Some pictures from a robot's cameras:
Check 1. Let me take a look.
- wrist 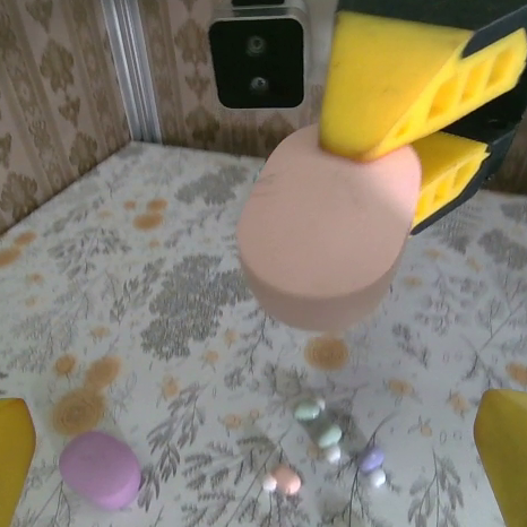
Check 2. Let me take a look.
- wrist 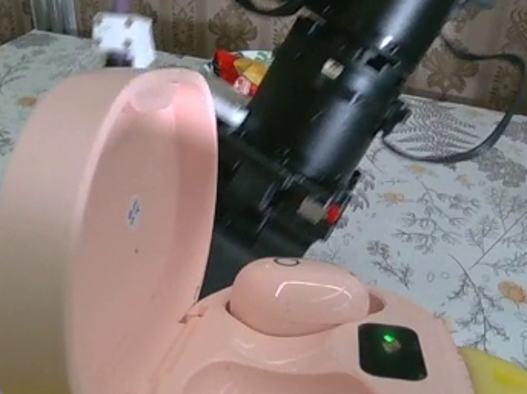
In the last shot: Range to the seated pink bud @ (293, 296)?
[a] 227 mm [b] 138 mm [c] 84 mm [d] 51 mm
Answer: [c]
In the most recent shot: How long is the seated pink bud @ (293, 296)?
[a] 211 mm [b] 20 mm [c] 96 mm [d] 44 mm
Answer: [b]
